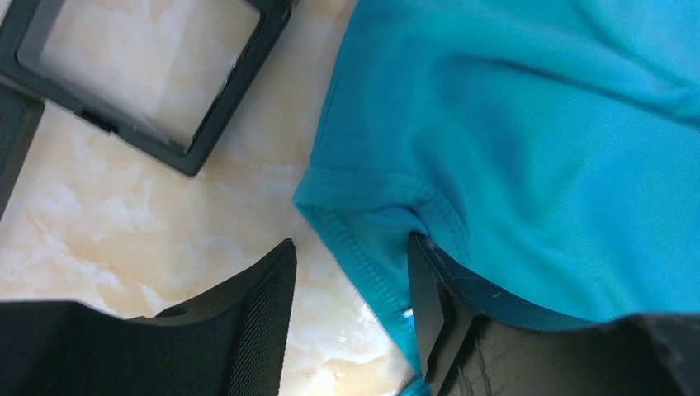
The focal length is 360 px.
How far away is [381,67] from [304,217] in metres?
0.067

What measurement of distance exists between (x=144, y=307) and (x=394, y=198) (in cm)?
11.7

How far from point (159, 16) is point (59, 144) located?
0.196 ft

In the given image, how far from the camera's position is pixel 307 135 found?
14.1cm

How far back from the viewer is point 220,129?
13.0 cm

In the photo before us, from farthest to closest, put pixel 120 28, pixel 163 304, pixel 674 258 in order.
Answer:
pixel 674 258 > pixel 163 304 > pixel 120 28

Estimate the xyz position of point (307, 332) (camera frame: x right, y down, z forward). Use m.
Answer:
(-0.023, 0.063, 0.168)

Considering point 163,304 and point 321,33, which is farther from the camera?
point 163,304

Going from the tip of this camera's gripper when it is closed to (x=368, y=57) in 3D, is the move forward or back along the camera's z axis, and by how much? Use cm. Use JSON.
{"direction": "back", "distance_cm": 1.8}

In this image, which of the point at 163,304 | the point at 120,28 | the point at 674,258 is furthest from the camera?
the point at 674,258

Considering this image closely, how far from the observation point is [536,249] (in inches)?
6.35

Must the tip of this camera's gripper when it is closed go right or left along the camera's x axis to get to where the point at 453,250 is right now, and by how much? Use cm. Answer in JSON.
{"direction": "right", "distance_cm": 4.3}

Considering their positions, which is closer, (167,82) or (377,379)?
(167,82)

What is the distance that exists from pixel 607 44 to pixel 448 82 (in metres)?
0.066

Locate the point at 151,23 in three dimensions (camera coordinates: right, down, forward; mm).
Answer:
(-70, -60, 121)

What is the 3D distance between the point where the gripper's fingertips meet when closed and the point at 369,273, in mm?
18

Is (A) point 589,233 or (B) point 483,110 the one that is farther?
(A) point 589,233

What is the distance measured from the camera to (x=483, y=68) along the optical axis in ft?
0.453

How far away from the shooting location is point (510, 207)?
6.10 inches

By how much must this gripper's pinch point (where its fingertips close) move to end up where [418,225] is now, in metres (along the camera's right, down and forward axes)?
(0.026, -0.008, 0.000)

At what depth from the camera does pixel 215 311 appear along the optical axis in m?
0.075

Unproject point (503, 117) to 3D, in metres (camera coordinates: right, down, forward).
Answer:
(0.059, -0.032, 0.143)

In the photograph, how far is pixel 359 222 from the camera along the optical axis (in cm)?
14.8

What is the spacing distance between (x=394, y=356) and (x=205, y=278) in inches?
3.91

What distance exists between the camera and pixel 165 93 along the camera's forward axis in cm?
12.8

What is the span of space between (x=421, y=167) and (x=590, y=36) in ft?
0.272

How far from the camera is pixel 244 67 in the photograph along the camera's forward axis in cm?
12.4
